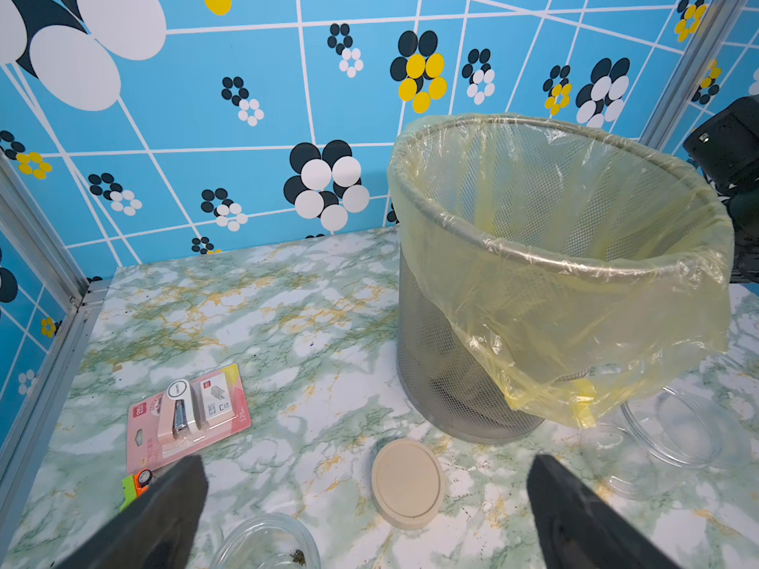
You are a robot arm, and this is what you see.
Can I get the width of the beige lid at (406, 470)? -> 7.9 cm.
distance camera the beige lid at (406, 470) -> 37.4 cm.
